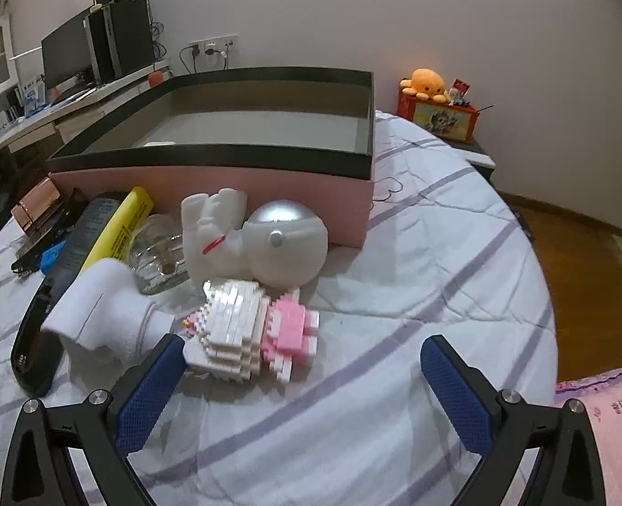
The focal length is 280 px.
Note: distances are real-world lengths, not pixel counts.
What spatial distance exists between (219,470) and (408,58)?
1.356m

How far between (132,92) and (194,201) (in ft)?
3.819

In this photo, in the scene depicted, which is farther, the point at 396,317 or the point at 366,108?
the point at 366,108

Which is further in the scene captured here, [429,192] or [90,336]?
[429,192]

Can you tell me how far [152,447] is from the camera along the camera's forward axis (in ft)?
0.267

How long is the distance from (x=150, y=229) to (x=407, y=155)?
22.0cm

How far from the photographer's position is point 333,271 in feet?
0.484

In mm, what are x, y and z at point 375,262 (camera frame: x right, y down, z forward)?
(36, 5, 152)

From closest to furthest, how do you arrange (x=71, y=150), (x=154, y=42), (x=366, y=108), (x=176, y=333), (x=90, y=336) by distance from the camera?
(x=90, y=336) → (x=176, y=333) → (x=71, y=150) → (x=366, y=108) → (x=154, y=42)

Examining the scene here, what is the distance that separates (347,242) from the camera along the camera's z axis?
159 millimetres

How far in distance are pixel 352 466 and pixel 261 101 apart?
36.6 cm

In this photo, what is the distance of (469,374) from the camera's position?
0.246 ft

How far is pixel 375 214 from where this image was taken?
18.1 centimetres

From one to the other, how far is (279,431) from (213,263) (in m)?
0.074

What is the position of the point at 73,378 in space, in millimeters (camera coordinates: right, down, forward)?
(-123, 65, 95)

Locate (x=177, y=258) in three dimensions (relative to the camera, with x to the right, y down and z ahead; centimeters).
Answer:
(-7.3, 0.3, 14.3)

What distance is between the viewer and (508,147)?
3.809 ft

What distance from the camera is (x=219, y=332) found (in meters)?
0.100

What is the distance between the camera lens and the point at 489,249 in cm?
16.0

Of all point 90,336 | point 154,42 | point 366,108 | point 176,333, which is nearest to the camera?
point 90,336

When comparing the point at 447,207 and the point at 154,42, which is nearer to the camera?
the point at 447,207

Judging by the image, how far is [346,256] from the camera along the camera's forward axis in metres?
0.155

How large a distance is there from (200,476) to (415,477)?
0.082 meters
